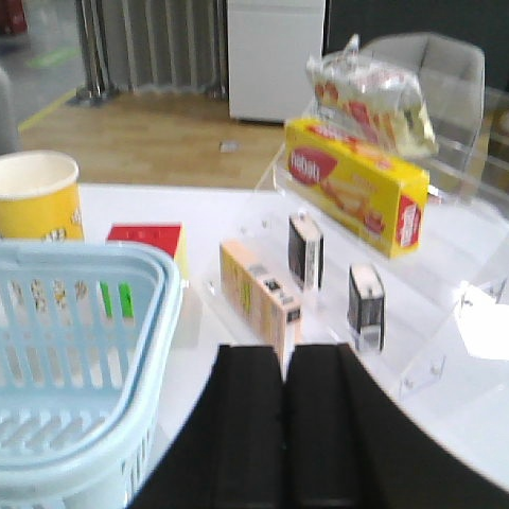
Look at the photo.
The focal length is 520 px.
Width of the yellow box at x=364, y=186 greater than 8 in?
No.
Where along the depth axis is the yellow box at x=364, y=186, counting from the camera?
51.2 cm.
